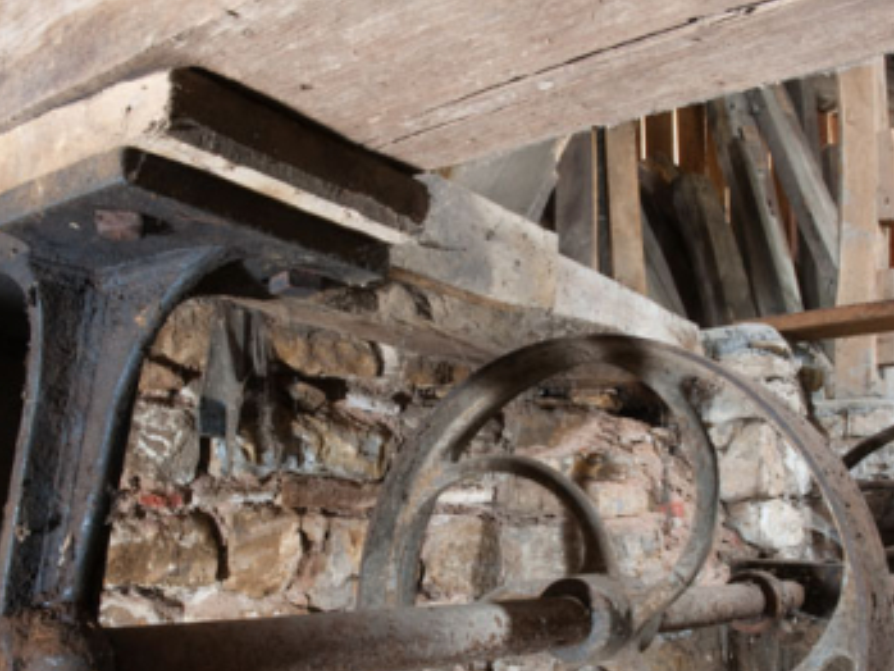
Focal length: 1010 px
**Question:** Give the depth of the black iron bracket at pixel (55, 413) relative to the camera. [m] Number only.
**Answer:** 0.738

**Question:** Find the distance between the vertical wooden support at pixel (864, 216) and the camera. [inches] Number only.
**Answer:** 99.8

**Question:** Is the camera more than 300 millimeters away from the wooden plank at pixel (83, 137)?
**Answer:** yes

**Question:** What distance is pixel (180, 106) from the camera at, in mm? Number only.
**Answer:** 596

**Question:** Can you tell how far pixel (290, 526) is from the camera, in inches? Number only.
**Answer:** 53.7

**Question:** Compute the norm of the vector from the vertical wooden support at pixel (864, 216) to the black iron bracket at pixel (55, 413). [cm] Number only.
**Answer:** 228.4

